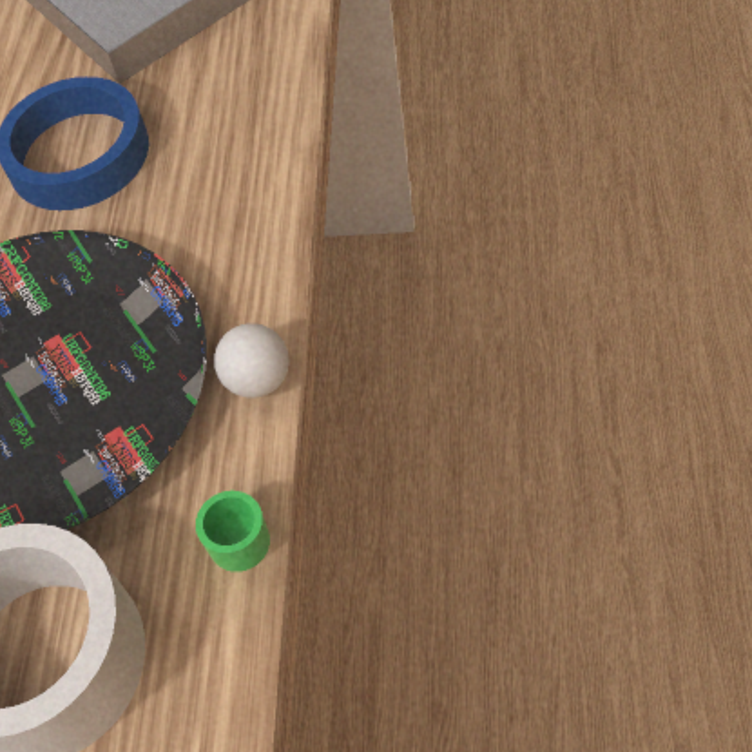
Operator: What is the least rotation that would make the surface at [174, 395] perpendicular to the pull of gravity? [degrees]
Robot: 21
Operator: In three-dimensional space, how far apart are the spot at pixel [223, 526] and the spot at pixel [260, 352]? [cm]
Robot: 9
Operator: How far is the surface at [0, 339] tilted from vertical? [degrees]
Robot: 90
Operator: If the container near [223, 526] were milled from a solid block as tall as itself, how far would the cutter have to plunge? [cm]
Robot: 2
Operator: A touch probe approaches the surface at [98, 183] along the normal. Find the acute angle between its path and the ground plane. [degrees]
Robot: 1
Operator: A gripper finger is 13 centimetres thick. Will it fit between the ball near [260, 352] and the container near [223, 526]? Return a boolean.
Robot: false
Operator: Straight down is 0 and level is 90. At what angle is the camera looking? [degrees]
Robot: 33
